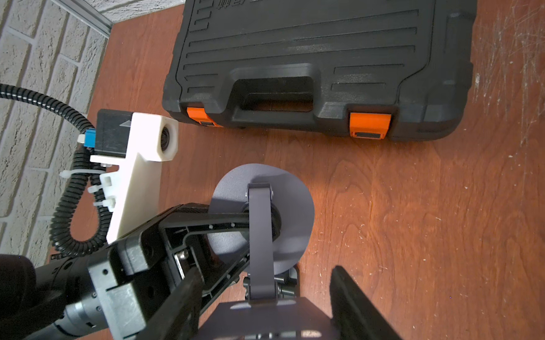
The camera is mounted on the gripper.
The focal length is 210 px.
Input: The spot at column 376, row 323 or the spot at column 323, row 291, farther from camera?
Output: the spot at column 323, row 291
Input: Compute the depth of the spot at column 28, row 73 in camera coordinates. (Unit: inches)
Output: 18.5 in
Input: For this image, determine the depth of the spot at column 267, row 187. (Unit: inches)
Output: 5.6 in
